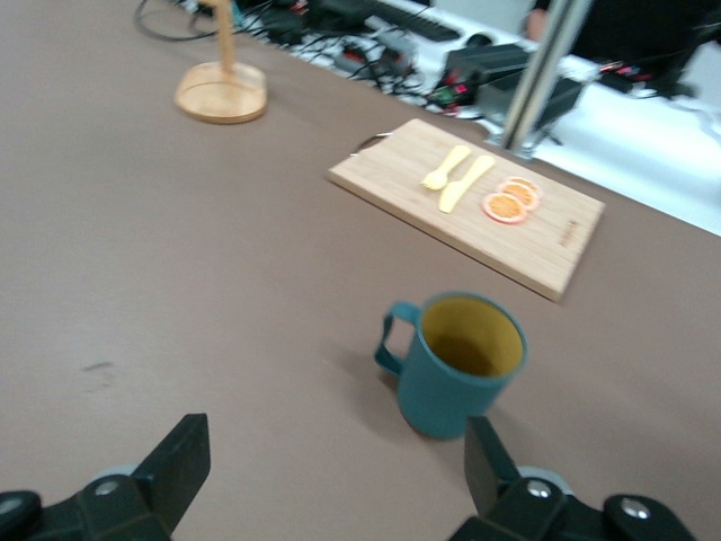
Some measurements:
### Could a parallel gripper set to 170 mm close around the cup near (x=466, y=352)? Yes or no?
Yes.

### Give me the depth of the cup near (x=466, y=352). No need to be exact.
369 mm from the camera.

